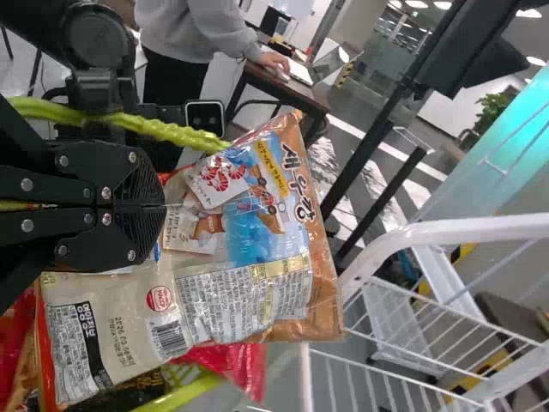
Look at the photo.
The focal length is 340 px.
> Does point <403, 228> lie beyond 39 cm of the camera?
no
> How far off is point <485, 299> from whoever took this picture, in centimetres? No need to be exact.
110
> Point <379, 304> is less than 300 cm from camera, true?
yes
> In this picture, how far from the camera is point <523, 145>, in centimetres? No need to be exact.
174
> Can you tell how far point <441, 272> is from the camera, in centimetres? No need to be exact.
171
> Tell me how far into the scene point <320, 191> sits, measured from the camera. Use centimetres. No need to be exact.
304
